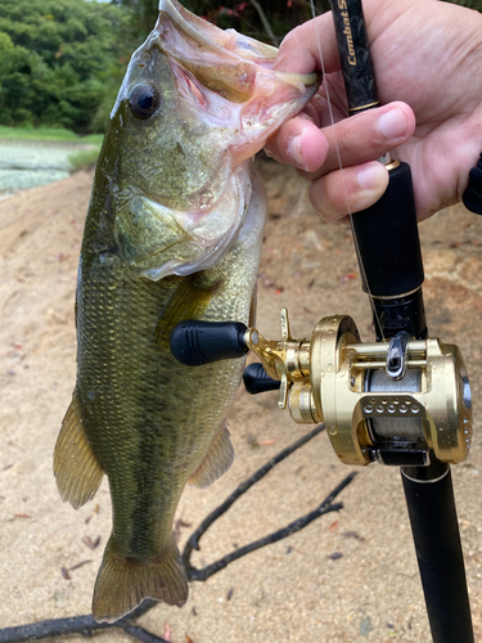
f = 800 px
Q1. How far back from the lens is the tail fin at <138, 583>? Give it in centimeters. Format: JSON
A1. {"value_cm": 42.1}

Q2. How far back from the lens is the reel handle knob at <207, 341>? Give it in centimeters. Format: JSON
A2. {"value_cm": 29.6}

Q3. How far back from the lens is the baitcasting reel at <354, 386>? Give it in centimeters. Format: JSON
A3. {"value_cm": 26.2}

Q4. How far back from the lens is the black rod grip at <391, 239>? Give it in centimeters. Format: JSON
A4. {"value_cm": 29.7}

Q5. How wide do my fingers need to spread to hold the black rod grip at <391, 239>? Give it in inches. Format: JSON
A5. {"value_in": 0.9}

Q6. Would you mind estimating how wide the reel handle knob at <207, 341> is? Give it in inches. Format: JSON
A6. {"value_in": 0.6}

